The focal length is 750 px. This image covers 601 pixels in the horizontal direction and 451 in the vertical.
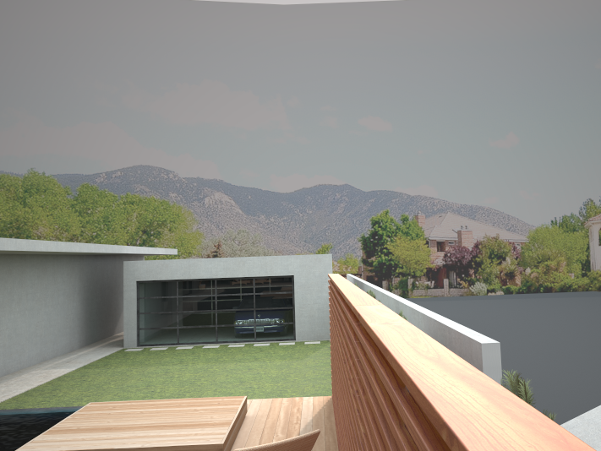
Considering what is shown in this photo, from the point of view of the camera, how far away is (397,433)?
1759 millimetres

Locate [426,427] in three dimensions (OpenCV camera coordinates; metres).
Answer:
(0.24, 0.38, 1.42)

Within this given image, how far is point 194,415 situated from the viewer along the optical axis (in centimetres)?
872

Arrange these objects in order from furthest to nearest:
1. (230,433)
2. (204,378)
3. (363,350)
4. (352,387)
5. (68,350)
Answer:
(68,350), (204,378), (230,433), (352,387), (363,350)

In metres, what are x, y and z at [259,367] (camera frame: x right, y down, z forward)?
(-0.98, 3.48, 18.68)

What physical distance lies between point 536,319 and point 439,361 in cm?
3416

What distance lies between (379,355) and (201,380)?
15034mm

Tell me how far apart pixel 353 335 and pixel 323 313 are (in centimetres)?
2081

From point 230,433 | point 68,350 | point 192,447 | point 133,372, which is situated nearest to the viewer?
point 192,447

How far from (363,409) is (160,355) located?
19751 millimetres

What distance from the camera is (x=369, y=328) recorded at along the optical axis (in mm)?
2557

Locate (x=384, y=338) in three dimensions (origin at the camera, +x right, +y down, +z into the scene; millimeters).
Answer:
(244, 328, 2189)

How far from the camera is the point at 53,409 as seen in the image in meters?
10.9

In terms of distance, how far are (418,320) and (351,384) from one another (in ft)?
24.2

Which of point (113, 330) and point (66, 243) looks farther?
point (113, 330)

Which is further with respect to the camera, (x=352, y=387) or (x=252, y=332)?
(x=252, y=332)

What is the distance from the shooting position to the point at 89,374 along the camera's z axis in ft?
61.7

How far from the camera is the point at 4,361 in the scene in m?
19.2

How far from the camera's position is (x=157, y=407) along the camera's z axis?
30.6 feet

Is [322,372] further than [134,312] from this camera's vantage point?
No

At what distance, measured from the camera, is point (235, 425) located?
8425 millimetres

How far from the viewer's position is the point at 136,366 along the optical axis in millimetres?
20041

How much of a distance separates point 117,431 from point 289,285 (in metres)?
16.8
